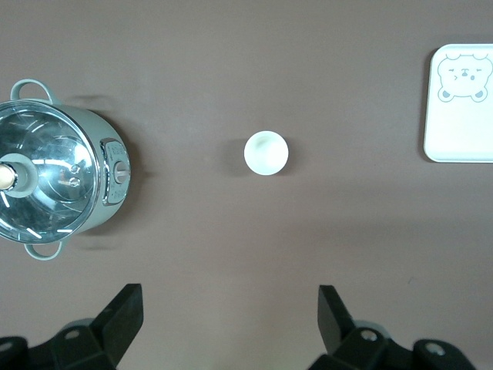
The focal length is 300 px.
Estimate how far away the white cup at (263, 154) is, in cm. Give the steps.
Physical size ≈ 7.6 cm
Endpoints: (250, 168), (281, 137)
Size in pixels = sqrt((281 - 250)^2 + (168 - 137)^2) = 44 px
Distance = focal length * physical size / size in pixels = 300 * 7.6 / 44 = 51.8 cm
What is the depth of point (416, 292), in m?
0.628
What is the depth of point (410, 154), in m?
0.593
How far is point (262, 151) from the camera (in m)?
0.524
